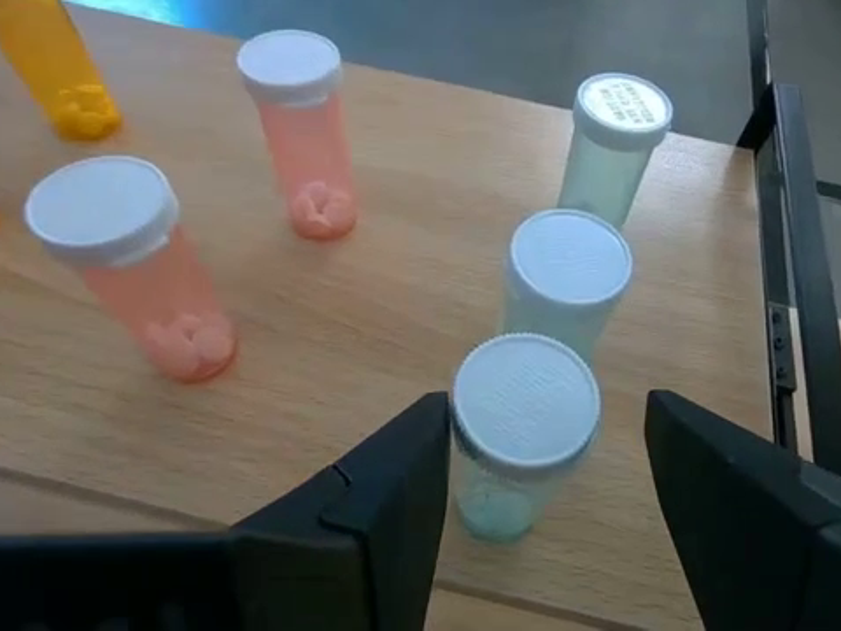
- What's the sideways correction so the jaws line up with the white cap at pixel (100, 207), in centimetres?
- Roughly 9.1 centimetres to the left.
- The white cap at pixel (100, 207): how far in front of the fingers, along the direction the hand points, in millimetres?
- 17 millimetres forward.
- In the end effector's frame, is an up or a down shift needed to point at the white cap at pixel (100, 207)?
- Shift up.
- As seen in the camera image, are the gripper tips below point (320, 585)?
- No.
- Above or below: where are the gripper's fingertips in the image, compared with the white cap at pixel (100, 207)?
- In the image, the gripper's fingertips are below the white cap at pixel (100, 207).
